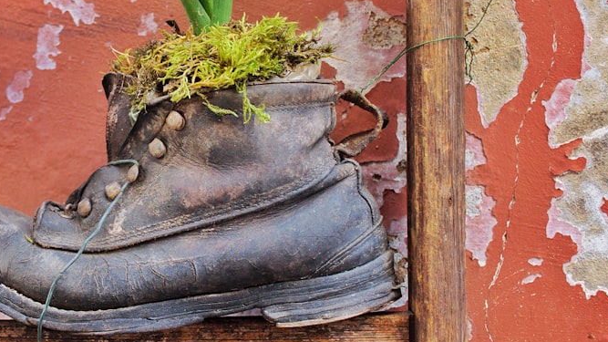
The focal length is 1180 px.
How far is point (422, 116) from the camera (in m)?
0.774
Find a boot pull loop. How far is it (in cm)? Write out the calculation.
Position in the image: (360, 137)
Endpoints: (351, 157), (367, 99)
Size in pixels = √((367 − 351)² + (157 − 99)²) = 60 px
Physical size ≈ 4.0 cm
Distance = focal length × physical size ÷ size in pixels = 1180 × 4.0 ÷ 60 = 78.7 cm
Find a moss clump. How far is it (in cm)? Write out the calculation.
Position in the image: (217, 61)
Endpoints: (115, 70), (330, 46)
Size in pixels = √((330 − 115)² + (70 − 46)²) = 216 px
Physical size ≈ 13.7 cm
Distance = focal length × physical size ÷ size in pixels = 1180 × 13.7 ÷ 216 = 74.8 cm
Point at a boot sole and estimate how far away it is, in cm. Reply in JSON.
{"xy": [199, 306], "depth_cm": 74.5}
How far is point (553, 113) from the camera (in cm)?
87.2
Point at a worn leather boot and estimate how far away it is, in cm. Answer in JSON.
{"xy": [191, 224], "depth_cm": 74.7}
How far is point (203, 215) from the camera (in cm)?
74.8
